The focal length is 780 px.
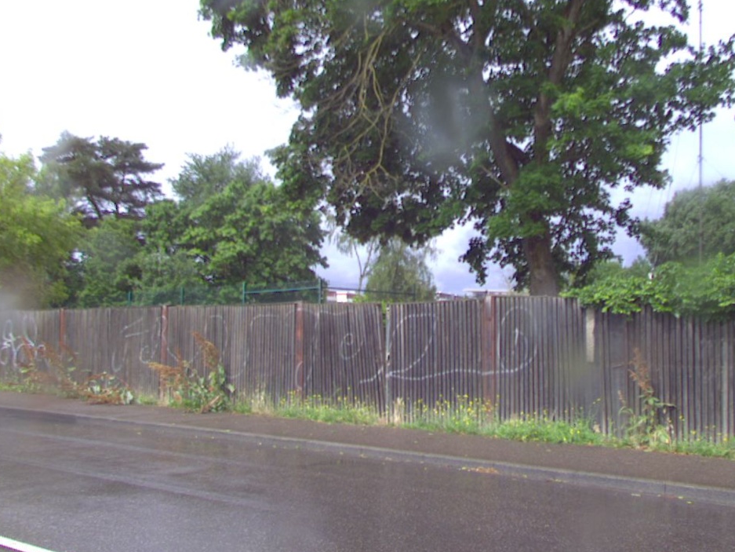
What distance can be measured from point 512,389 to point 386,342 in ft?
8.03

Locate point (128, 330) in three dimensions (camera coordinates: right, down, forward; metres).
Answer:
(-5.39, 1.20, 17.75)

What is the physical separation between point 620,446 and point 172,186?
2864 inches

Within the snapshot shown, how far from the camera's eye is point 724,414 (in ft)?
32.4

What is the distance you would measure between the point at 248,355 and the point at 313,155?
9.78 m

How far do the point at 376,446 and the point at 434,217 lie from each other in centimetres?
981

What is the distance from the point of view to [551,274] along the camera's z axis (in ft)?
70.1

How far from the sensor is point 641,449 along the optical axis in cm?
1012

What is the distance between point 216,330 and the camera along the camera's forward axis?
15.9 m

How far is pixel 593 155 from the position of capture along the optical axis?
2298 cm

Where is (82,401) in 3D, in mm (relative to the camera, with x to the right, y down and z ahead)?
(-6432, 2763, 17705)

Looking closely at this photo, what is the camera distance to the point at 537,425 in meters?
10.9

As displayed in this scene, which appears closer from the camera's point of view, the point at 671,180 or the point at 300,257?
the point at 671,180

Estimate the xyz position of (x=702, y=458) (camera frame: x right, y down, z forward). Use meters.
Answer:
(4.05, 2.14, 9.29)

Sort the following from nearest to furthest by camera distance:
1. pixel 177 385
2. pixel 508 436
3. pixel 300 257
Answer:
1. pixel 508 436
2. pixel 177 385
3. pixel 300 257

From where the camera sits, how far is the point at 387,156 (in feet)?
73.6

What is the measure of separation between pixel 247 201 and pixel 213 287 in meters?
10.0

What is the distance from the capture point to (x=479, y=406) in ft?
39.4

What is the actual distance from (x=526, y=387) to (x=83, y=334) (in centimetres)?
1162

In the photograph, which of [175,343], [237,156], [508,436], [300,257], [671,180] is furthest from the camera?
[237,156]

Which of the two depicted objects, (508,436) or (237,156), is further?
(237,156)

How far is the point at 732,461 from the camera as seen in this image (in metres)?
9.33

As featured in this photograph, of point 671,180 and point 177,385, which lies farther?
point 671,180
